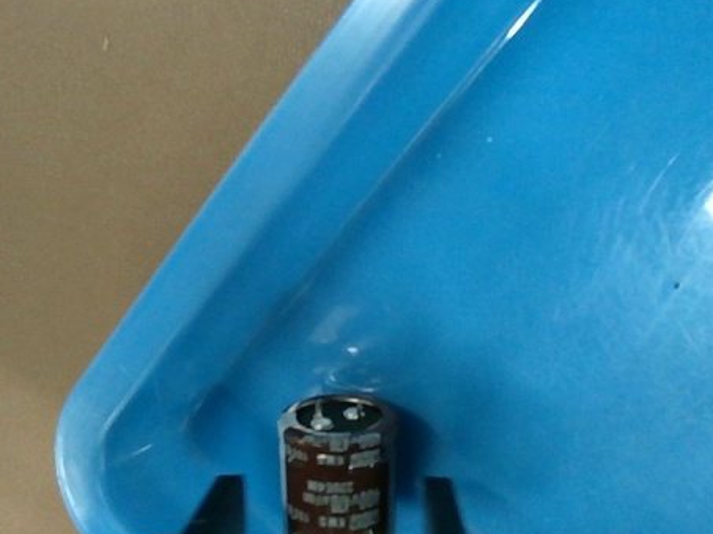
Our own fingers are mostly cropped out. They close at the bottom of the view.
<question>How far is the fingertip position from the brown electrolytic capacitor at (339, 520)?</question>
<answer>24 mm</answer>
